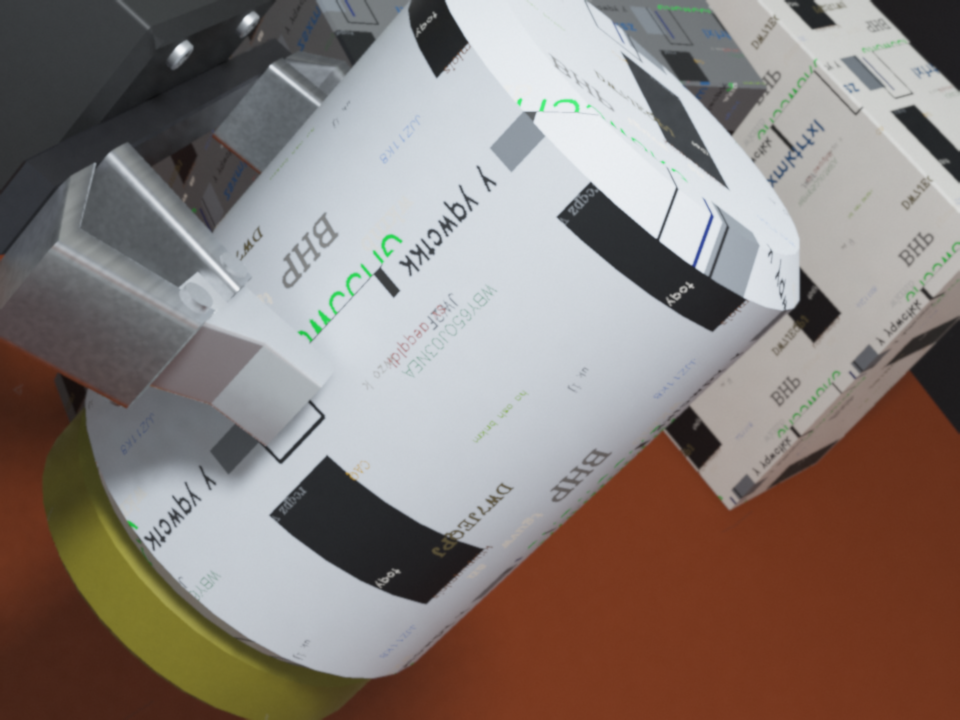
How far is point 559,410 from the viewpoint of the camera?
0.247m

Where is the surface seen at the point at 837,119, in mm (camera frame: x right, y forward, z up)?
(124, 570, 83)

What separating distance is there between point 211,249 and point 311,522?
0.047 metres

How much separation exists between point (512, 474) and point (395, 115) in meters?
0.057

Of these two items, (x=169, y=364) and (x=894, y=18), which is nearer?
(x=169, y=364)

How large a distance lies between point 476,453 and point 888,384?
16.87 inches

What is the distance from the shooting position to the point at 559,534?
59.6cm

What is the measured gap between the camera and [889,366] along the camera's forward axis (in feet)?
2.020

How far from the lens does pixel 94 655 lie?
18.87 inches

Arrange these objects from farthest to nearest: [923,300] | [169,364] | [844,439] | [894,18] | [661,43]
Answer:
1. [894,18]
2. [844,439]
3. [923,300]
4. [661,43]
5. [169,364]

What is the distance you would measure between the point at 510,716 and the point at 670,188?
331mm

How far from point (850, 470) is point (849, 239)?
0.498 feet

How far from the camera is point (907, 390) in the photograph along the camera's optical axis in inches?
29.79

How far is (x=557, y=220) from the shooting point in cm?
23.2

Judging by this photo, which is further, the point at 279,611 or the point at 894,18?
the point at 894,18

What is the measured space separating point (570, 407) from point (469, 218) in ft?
0.110

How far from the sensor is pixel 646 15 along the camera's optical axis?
461 millimetres

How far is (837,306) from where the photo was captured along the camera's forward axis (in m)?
0.589

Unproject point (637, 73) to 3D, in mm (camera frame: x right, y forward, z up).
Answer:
(26, 273, 47)

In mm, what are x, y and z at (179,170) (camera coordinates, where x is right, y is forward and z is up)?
(-83, 456, 52)

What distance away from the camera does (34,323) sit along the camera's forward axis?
0.710ft

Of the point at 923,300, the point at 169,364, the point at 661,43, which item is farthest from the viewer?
the point at 923,300

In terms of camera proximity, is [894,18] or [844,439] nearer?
[844,439]
